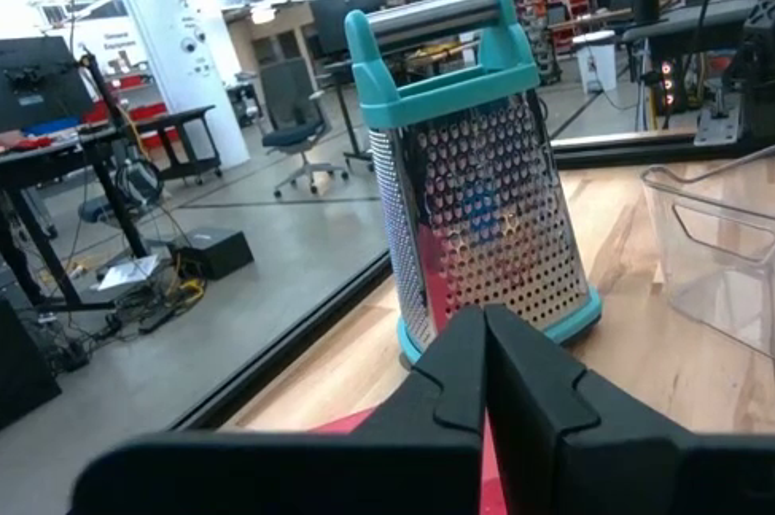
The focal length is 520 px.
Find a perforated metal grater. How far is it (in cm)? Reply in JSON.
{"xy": [481, 236], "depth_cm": 33.4}
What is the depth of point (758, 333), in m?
0.324
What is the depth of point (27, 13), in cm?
402.2
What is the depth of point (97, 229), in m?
3.761
